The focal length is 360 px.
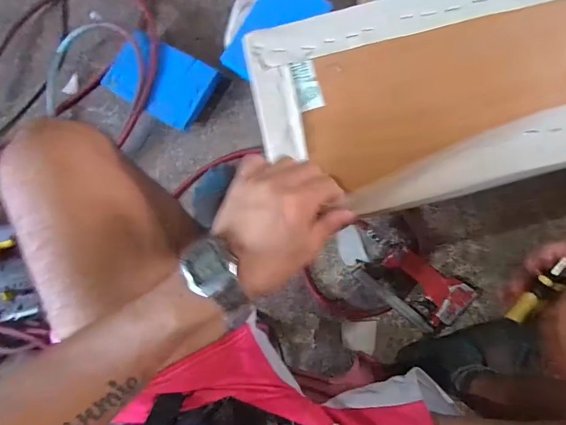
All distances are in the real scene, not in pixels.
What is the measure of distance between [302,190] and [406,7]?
0.725 feet

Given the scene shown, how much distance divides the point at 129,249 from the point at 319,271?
17.17 inches

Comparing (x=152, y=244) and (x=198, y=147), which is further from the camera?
(x=198, y=147)

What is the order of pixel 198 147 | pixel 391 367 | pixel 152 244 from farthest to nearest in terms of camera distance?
pixel 198 147 → pixel 391 367 → pixel 152 244

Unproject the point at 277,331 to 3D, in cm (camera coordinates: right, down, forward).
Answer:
(-1.2, 23.8, 71.7)

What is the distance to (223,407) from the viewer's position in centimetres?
32.7

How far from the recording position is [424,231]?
708mm

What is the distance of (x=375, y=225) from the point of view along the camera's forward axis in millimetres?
716

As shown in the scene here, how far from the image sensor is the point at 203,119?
0.762 meters

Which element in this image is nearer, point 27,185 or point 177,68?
point 27,185

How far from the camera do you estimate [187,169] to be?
2.555 feet

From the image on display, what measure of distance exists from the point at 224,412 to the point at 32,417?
14.9 cm

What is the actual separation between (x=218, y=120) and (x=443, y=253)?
53.6cm

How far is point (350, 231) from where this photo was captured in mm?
718

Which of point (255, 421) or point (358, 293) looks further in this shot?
point (358, 293)

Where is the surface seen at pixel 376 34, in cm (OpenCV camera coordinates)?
(8.7, -16.5, 33.3)

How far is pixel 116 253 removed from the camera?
0.345 m

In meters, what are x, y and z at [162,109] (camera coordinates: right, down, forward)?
(-0.247, -0.211, 0.738)

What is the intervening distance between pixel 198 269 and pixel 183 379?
0.581 ft

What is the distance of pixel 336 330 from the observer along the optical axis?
70.7cm

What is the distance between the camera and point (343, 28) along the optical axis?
33.7 cm

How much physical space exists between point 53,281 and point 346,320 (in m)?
0.528

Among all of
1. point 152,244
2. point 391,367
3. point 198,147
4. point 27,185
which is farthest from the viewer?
point 198,147
